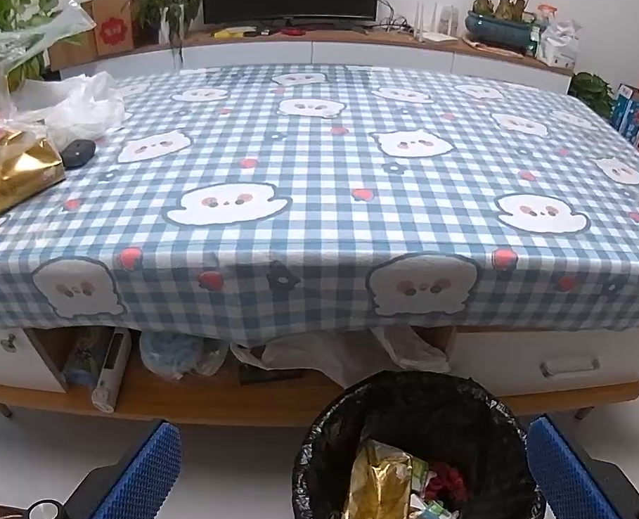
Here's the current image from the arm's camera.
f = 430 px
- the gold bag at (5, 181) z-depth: 418 millimetres
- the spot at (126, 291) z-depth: 388 millimetres
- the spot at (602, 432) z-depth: 690 millimetres
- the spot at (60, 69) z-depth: 1516 millimetres
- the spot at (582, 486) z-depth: 70 millimetres
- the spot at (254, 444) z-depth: 701 millimetres
